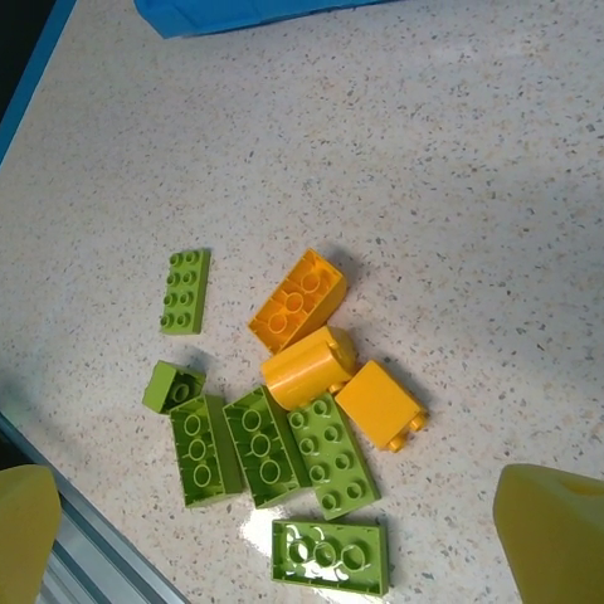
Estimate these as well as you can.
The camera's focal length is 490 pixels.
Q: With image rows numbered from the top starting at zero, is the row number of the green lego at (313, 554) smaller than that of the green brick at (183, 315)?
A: no
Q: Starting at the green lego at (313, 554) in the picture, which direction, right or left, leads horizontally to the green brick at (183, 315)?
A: left
